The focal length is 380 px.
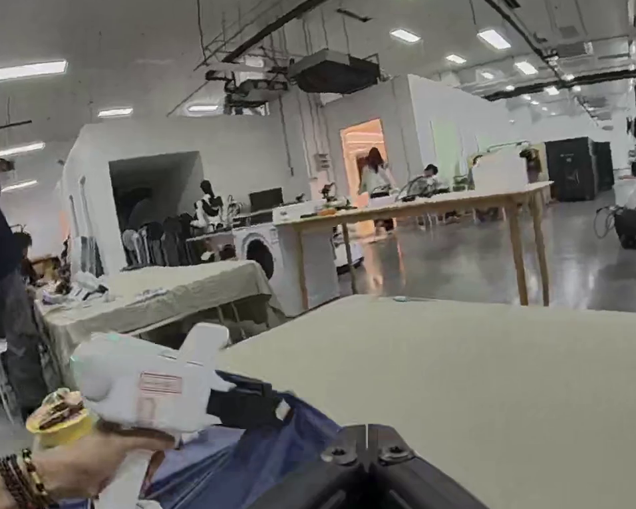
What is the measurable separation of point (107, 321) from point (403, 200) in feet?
5.876

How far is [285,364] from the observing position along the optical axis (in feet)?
2.973

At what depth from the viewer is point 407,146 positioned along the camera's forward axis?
694.2cm

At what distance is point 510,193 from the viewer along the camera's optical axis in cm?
153.1

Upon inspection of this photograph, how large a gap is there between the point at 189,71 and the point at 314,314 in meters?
8.866

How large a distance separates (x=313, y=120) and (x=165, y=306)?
23.727ft

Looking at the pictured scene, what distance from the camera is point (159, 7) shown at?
591.6 centimetres

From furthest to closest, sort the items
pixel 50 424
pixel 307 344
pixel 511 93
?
pixel 511 93
pixel 307 344
pixel 50 424

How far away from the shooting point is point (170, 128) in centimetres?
688.2

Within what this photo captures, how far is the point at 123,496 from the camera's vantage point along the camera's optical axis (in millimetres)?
253

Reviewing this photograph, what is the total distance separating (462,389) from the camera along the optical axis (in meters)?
0.615

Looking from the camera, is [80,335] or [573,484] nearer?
[573,484]

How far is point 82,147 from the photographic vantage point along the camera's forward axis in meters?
5.944

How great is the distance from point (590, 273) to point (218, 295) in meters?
2.677

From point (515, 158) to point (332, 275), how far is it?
183.6 centimetres

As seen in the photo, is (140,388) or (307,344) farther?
(307,344)

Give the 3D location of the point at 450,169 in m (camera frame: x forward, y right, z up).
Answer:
(7.282, 2.670, 1.773)

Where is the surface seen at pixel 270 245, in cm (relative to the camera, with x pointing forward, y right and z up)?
(286.6, -36.4, 6.6)

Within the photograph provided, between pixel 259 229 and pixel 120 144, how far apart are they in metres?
5.083

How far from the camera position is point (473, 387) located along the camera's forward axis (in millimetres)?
611

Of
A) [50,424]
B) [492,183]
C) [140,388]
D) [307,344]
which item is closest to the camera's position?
[140,388]

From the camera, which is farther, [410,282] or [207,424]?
[410,282]

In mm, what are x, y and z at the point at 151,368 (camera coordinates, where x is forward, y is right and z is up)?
(285, -139, -91)
